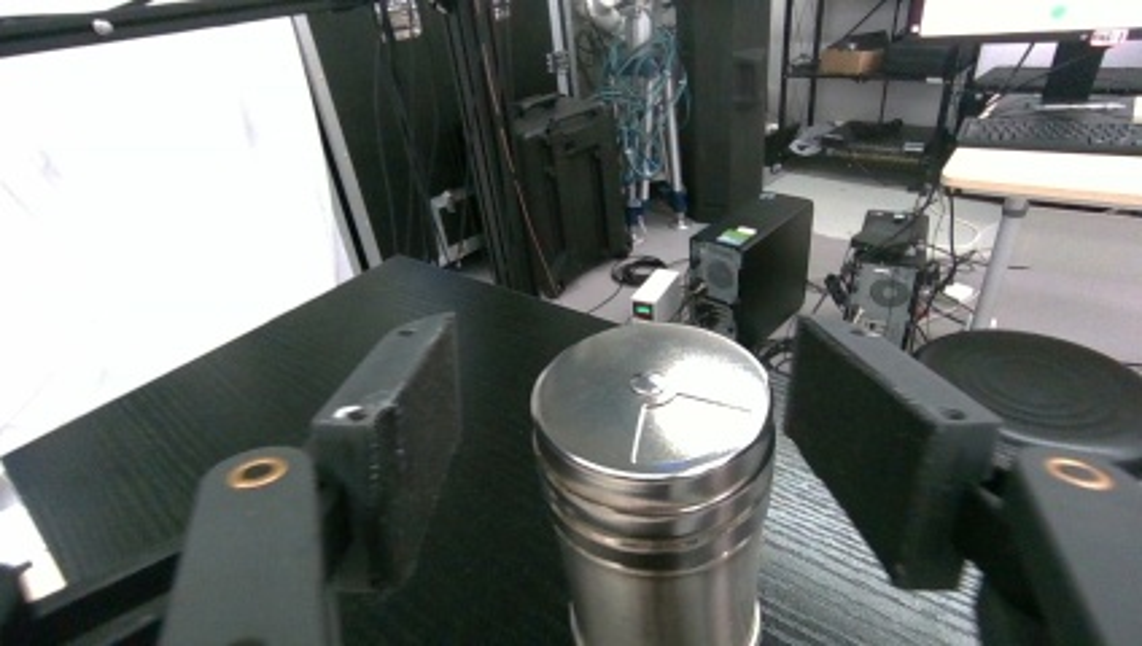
From which side should air be blown at the black computer tower to move it toward the photo's middle, right or left? Right.
Is the black computer tower closer to the right or left edge of the photo? Right.
If this photo were flipped upside down, would the ridged lid appear below the black computer tower? No.
